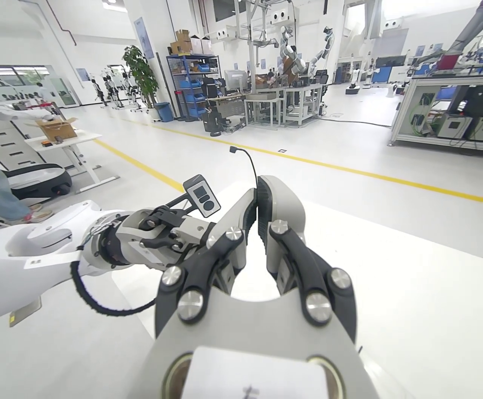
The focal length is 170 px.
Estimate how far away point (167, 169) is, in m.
2.552
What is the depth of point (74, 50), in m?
5.156
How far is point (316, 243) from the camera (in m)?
0.521
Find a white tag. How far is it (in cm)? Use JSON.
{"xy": [219, 373], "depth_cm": 4.3}
